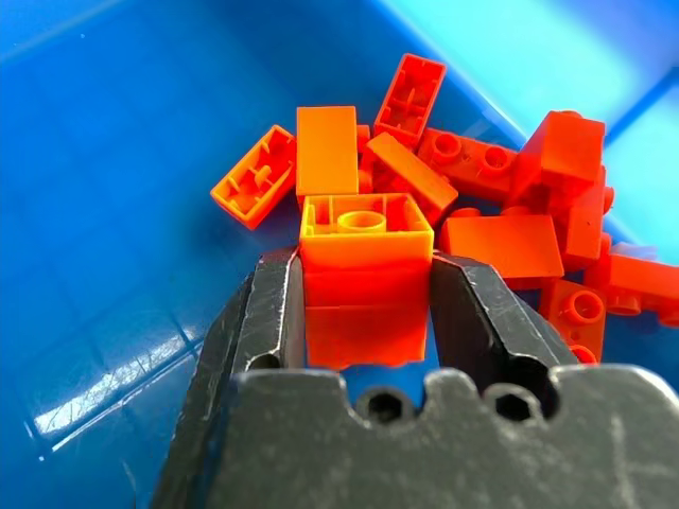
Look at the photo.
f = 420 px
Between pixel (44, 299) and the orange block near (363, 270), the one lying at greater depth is pixel (44, 299).
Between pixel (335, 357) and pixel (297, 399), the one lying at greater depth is pixel (335, 357).
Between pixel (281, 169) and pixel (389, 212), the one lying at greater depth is pixel (281, 169).
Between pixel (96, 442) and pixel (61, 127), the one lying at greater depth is pixel (61, 127).
